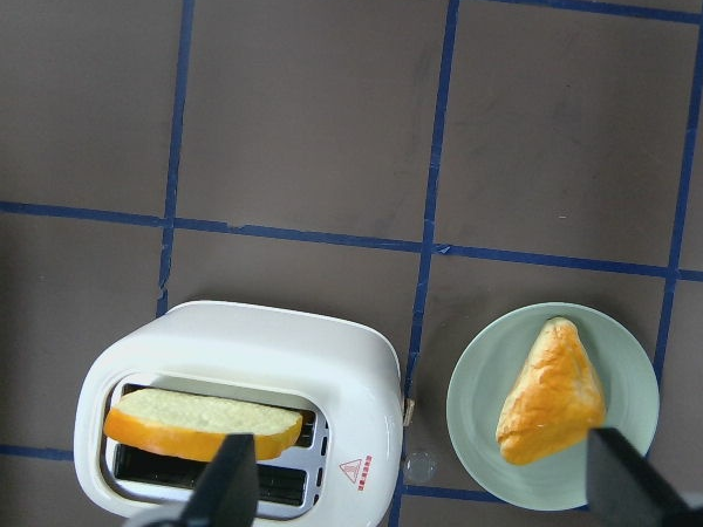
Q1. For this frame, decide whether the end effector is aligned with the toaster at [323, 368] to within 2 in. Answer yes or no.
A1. No.

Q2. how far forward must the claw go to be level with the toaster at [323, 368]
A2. 21.0 cm.

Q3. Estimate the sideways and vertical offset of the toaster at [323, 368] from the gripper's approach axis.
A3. 5.0 cm left, 4.5 cm down.

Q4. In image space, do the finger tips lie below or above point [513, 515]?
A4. Above.

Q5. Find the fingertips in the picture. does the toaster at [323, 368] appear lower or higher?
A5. Higher.

